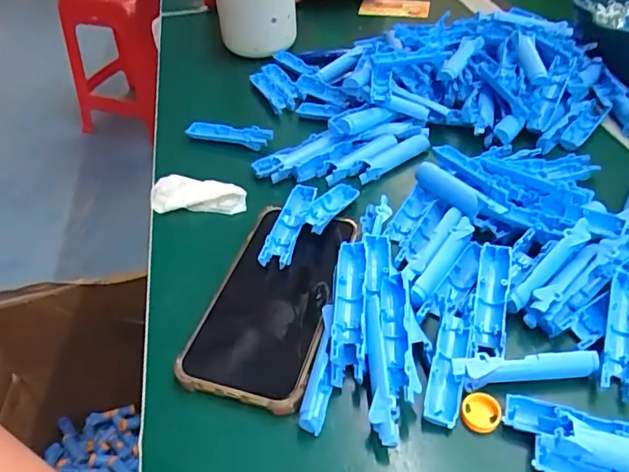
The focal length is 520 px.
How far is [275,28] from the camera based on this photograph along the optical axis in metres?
0.575

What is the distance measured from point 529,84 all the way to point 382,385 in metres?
0.324

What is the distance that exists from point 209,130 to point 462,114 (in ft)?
0.758

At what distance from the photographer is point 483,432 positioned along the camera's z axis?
263 millimetres

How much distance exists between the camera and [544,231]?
0.333 metres

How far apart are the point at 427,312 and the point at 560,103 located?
26.7 centimetres

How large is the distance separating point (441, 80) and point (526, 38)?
3.96 inches

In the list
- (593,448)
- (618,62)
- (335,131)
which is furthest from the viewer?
(618,62)

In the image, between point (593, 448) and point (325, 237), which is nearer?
point (593, 448)

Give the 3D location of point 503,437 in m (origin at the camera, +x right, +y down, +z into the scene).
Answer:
(0.097, 0.103, 0.264)

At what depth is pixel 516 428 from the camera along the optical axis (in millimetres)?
260

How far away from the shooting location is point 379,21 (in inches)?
28.46

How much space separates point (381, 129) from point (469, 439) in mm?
271

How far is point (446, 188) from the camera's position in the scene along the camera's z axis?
384 millimetres

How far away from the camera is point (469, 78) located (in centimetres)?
49.1

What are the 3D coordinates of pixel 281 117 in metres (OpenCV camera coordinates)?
(-0.033, -0.116, 0.505)

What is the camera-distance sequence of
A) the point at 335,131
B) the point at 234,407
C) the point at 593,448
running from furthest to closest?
the point at 335,131, the point at 234,407, the point at 593,448

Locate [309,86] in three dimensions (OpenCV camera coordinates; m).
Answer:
(-0.005, -0.151, 0.523)

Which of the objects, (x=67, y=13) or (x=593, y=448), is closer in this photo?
(x=593, y=448)

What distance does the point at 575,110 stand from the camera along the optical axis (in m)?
0.465

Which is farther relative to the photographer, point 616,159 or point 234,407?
point 616,159

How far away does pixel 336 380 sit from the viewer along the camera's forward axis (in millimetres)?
278
